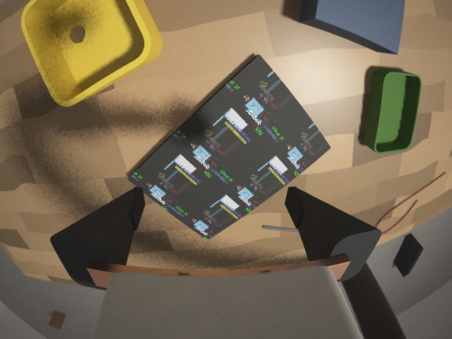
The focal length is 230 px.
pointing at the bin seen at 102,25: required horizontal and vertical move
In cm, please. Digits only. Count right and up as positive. -11.8, 12.8
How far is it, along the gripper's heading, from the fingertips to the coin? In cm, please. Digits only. 11.9
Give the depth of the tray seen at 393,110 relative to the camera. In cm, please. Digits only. 24.9
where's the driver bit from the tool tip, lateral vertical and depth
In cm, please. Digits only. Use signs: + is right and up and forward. 10.5, -15.0, 11.6
